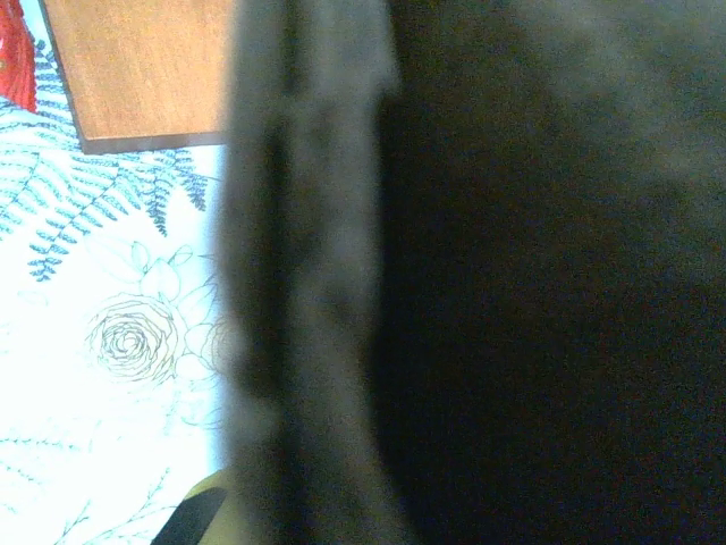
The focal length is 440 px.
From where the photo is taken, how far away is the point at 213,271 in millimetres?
192

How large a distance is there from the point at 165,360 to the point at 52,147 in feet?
0.297

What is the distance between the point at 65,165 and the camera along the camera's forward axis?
0.538 feet

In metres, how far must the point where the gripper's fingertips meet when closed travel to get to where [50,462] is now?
0.133

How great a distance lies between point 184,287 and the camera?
0.605 ft

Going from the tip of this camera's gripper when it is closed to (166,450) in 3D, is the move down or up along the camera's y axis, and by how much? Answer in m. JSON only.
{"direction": "down", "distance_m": 0.037}

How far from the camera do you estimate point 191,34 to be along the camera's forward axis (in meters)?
0.176

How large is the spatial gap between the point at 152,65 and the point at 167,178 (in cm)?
4.3

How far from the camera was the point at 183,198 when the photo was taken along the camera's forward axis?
187 mm

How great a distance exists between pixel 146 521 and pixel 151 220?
0.388 ft

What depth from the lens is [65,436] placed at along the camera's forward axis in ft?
0.517

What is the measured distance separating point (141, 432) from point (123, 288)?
5.6 centimetres

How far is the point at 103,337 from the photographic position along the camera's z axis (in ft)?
0.547

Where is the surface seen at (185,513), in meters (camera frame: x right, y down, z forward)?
(-0.025, 0.033, 0.059)

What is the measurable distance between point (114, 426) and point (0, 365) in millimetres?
43

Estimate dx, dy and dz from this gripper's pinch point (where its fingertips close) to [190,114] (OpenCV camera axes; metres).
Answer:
(-0.072, -0.097, 0.080)

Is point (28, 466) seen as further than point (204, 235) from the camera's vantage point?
No

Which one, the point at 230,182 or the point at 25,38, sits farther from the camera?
the point at 230,182

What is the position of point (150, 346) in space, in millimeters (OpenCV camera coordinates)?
(-86, 29, 175)

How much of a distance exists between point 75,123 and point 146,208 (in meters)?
0.038

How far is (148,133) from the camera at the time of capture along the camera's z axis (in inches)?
6.50

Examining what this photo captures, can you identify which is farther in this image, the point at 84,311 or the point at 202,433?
the point at 202,433

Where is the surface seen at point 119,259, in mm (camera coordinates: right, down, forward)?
(-97, -5, 172)

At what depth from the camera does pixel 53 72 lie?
0.163 m
